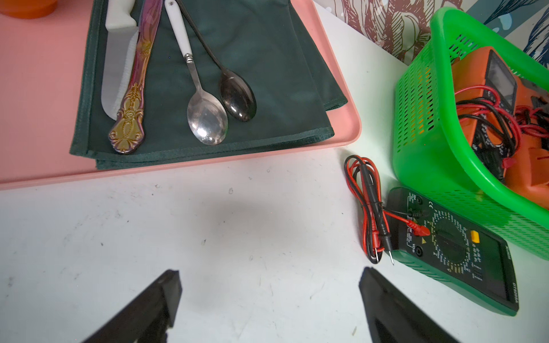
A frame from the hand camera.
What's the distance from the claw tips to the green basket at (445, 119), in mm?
198 mm.

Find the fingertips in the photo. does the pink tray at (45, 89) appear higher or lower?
Higher.

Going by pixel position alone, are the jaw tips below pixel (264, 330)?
No.

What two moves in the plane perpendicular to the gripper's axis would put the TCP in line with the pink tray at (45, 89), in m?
Left by 0.194 m; up by 0.070 m.

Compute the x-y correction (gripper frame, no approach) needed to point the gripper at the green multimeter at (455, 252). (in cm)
Right by 20.4 cm; down by 8.6 cm.

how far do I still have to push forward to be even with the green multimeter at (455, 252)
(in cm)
8.8 cm.

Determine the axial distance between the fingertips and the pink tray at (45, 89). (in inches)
4.5 in.

